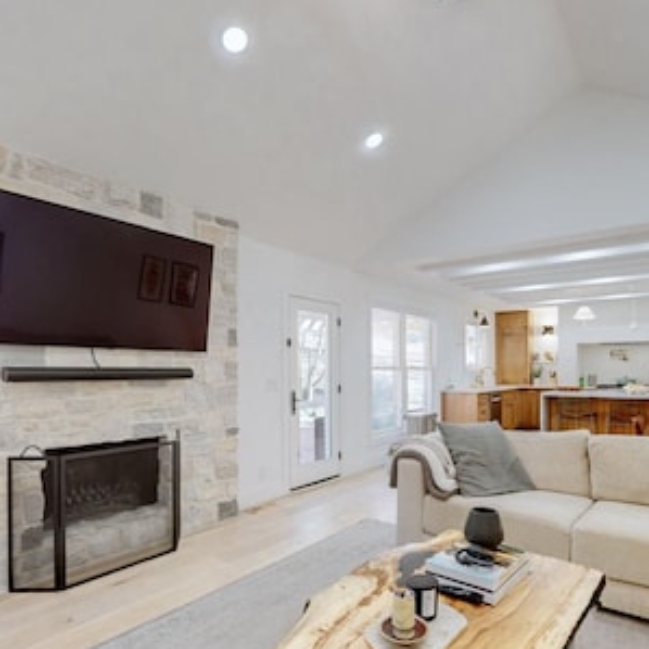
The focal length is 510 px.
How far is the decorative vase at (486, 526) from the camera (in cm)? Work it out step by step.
Edges: (484, 506), (484, 549)
Physical span ≈ 15.7 cm
Span in the image = 549 − 506 = 43 px
Depth = focal length × physical span ÷ span in the image = 510 × 15.7 ÷ 43 = 186.2 cm
